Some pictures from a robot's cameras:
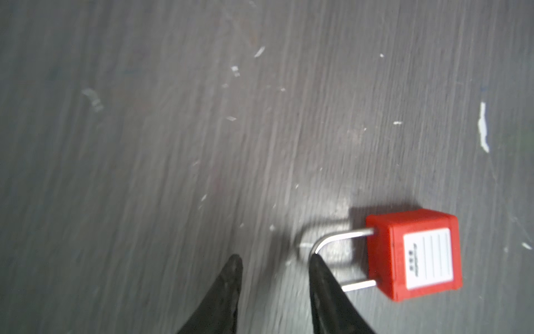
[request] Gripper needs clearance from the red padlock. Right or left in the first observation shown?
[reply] left
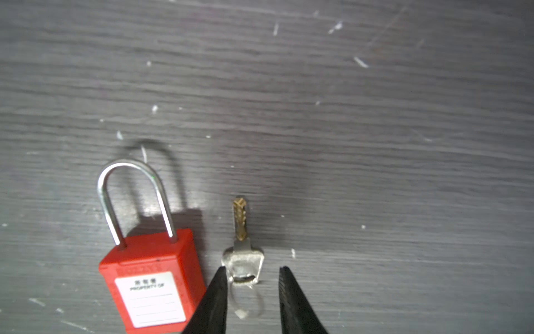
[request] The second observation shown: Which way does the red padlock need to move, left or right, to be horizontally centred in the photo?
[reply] right
